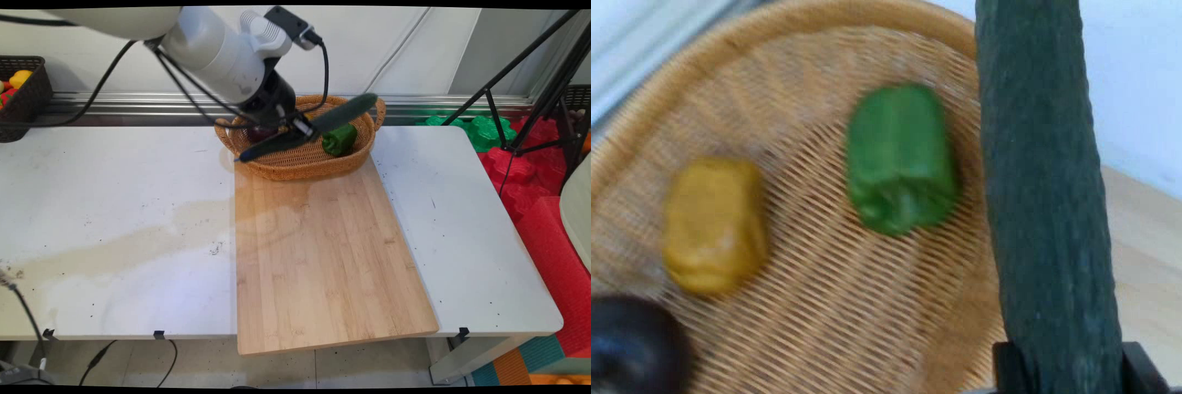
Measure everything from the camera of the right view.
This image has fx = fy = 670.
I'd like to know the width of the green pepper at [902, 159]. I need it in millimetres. The green pepper at [902, 159] is approximately 61 mm in width.
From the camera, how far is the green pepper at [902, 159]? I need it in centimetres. The distance between the lens and the green pepper at [902, 159] is 37.4 cm.
